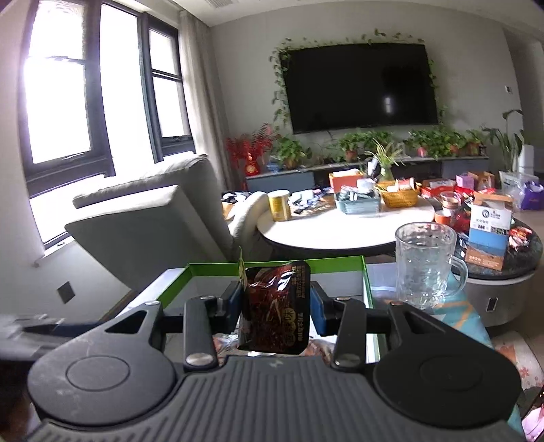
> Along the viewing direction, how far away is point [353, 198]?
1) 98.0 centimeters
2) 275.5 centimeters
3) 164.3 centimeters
1)
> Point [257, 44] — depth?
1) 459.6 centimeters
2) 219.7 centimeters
2)
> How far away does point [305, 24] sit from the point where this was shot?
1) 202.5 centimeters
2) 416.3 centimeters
1)
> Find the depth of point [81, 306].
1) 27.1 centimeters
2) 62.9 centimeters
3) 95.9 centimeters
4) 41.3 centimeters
3)
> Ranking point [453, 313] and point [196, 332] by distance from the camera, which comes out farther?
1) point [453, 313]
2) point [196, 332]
1)
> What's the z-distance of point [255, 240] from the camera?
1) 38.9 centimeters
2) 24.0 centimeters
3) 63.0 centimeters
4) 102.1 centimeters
4)
